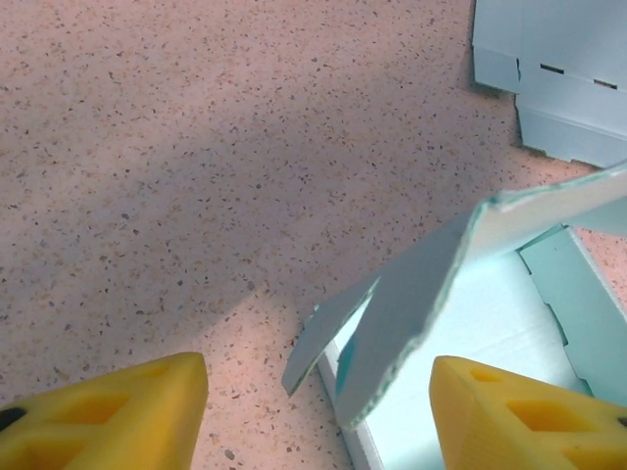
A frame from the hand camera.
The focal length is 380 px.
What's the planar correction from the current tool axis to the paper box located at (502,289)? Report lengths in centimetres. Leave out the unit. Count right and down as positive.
[+11.3, +6.4]
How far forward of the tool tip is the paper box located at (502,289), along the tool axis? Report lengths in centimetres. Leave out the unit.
12.8
